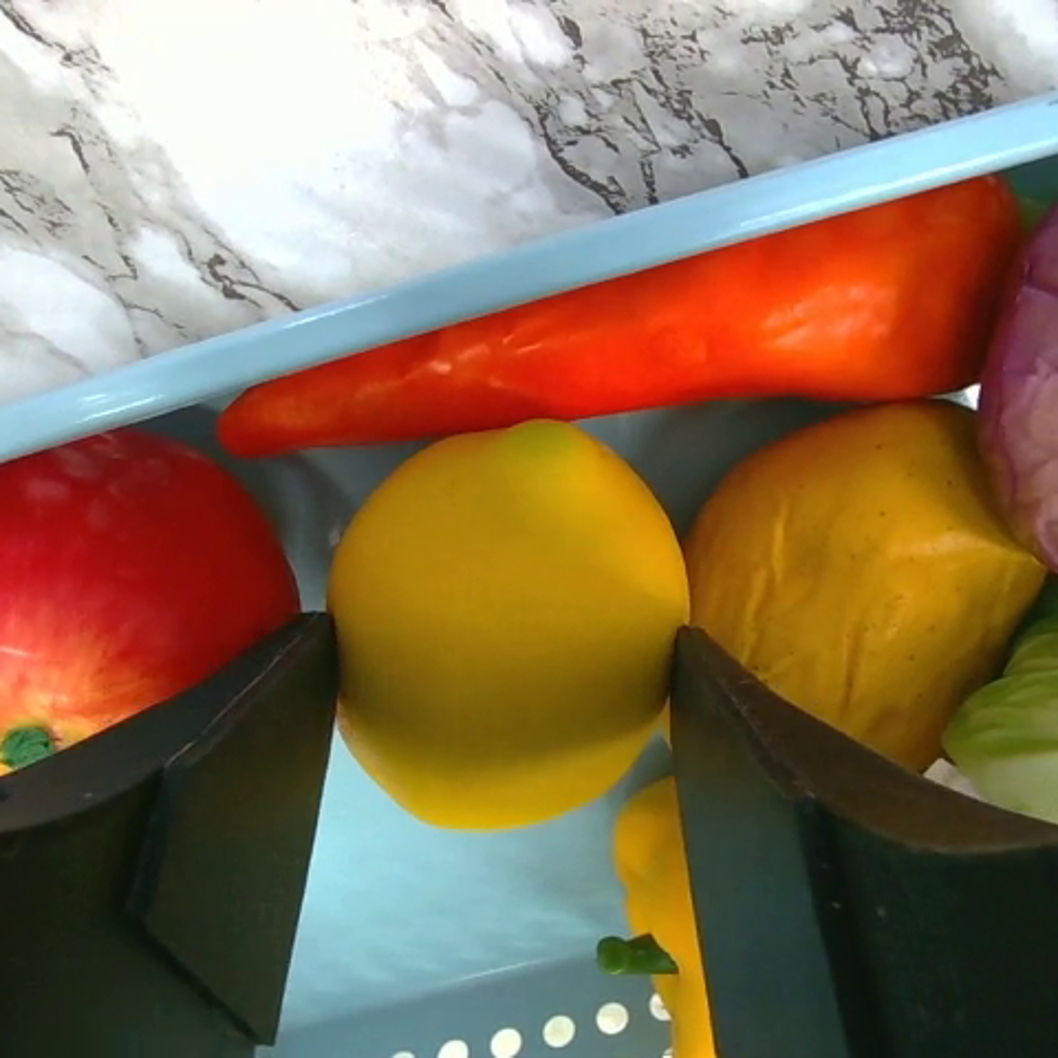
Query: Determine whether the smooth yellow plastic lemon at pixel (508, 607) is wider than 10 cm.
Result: No
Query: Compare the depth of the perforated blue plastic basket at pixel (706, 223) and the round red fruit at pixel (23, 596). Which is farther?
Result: round red fruit
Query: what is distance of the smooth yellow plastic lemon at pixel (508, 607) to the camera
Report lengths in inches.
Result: 5.0
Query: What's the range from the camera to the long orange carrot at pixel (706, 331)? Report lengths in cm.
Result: 14.1
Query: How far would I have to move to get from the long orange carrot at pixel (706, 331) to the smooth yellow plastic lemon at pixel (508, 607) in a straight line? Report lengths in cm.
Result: 5.6
